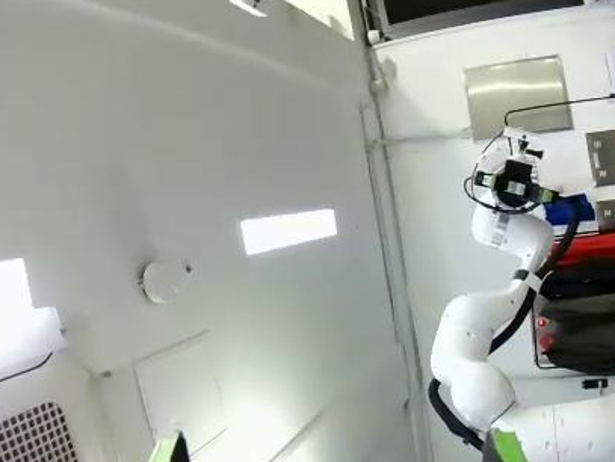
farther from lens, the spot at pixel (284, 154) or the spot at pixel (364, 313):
spot at pixel (364, 313)
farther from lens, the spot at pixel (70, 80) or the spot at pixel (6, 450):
spot at pixel (70, 80)
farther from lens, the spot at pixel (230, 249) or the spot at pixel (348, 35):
spot at pixel (348, 35)
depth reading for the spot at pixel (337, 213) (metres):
3.43
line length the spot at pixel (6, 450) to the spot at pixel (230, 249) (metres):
1.35
